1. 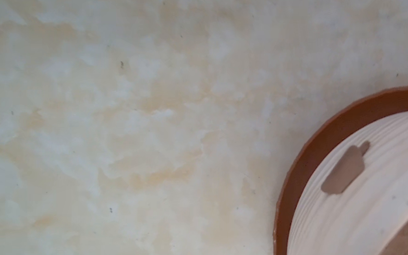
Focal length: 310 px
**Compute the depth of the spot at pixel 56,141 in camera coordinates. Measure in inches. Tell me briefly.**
Roughly 10.8 inches from the viewpoint.

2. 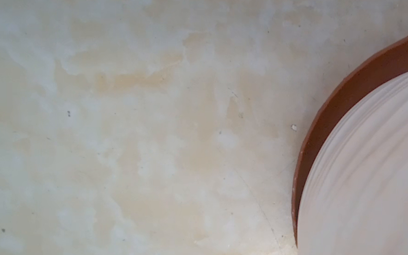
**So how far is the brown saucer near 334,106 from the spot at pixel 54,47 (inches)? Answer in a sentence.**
That's roughly 6.8 inches.

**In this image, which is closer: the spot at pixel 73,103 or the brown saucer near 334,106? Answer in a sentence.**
That would be the brown saucer near 334,106.

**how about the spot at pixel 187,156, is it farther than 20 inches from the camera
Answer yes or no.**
no

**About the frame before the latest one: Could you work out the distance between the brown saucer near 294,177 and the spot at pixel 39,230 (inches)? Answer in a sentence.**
The distance is about 8.0 inches.

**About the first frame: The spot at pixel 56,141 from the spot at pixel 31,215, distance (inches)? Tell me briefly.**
About 2.3 inches apart.

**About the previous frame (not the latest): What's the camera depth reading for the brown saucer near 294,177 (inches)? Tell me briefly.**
8.3 inches or so.

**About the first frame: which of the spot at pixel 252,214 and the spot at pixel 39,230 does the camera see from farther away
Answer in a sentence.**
The more distant is the spot at pixel 39,230.

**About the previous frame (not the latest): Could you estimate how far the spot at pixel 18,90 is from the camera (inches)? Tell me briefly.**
About 10.9 inches.

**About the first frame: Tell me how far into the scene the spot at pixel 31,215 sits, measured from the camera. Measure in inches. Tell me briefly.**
Looks like 11.1 inches.

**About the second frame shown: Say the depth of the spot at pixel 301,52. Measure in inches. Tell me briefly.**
Estimated at 7.8 inches.

